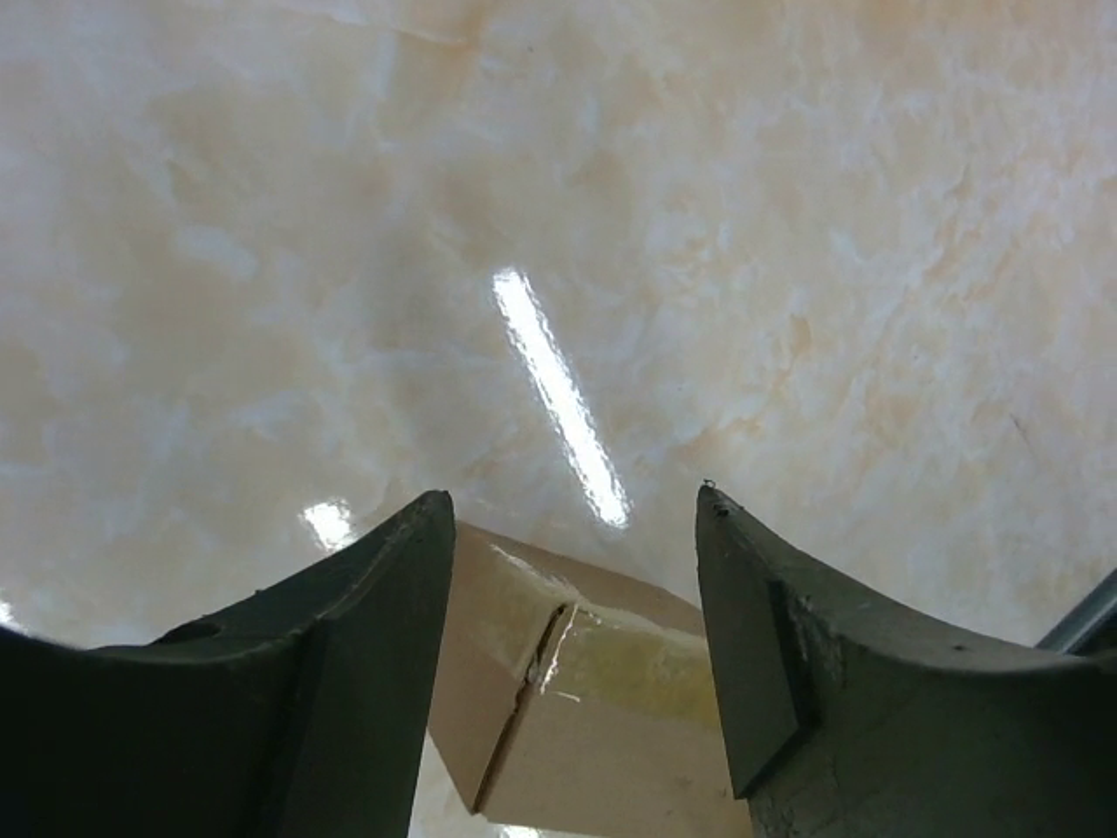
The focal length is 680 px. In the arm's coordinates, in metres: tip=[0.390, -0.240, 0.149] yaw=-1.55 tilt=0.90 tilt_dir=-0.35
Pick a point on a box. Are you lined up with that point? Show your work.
Box: at (576, 706)
Going straight down, the gripper lands at: (435, 454)
Gap right in the picture ≈ 0.015 m
Gap up in the picture ≈ -0.060 m
Picture right, in the arm's axes = (cos(yaw), sin(yaw)) = (cos(-1.55), sin(-1.55)) = (0.021, -1.000)
Picture up, in the arm's axes = (-sin(yaw), cos(yaw)) = (1.000, 0.021)
Move = gap right * picture right + gap up * picture up = 0.015 * (0.021, -1.000) + (-0.060) * (1.000, 0.021) = (-0.060, -0.016) m
New position = tip + move = (0.390, -0.240) + (-0.060, -0.016) = (0.330, -0.256) m
Distance to move = sqrt((-0.060)^2 + (-0.016)^2) = 0.062 m
Lined up (within 0.02 m)? 0.062 >= 0.02, so no
